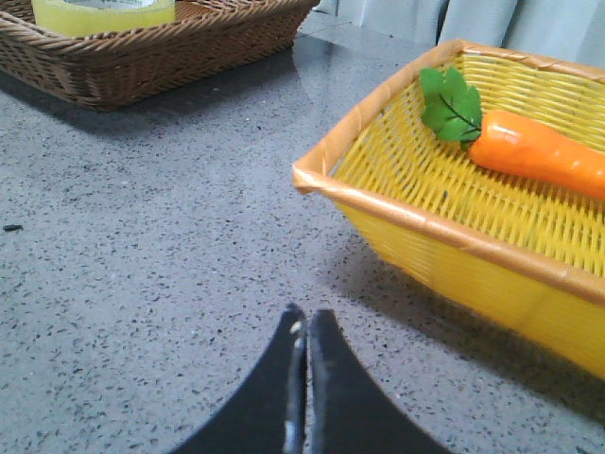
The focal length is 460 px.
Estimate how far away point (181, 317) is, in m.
0.210
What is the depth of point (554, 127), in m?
0.374
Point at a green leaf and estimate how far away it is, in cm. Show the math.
Location: (452, 113)
Edge pixels: (449, 68), (453, 140)
Apparent size = √((453 - 449)² + (140 - 68)²) = 72 px
Real size ≈ 5.0 cm
Depth = focal length · real size / apparent size = 460 · 5.0 / 72 = 31.9 cm
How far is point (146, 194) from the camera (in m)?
0.282
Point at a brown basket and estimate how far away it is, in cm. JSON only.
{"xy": [104, 71], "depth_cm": 32.0}
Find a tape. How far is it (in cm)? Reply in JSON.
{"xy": [70, 18], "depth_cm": 35.0}
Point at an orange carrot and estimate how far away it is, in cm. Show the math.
Location: (515, 144)
Edge pixels: (536, 178), (549, 128)
Apparent size = √((549 - 536)² + (178 - 128)²) = 52 px
Real size ≈ 3.4 cm
Depth = focal length · real size / apparent size = 460 · 3.4 / 52 = 30.1 cm
